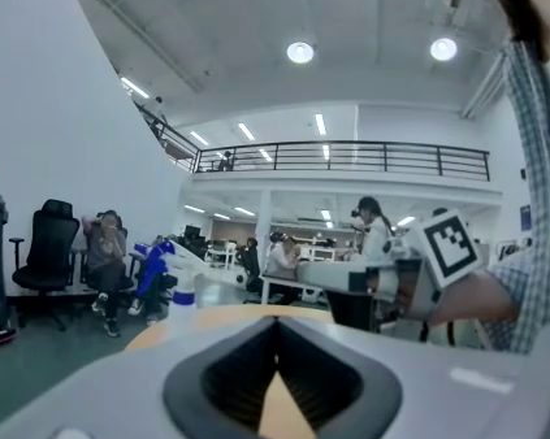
[INFO] depth to the spot at <288, 133>: 20.9 feet
[INFO] the spot at <168, 169> range from camera: 8.8 feet
[INFO] depth at the spot at <364, 165>: 12.7 feet
[INFO] deeper object, the spot at <234, 299> vs the spot at <363, 183>: the spot at <363, 183>
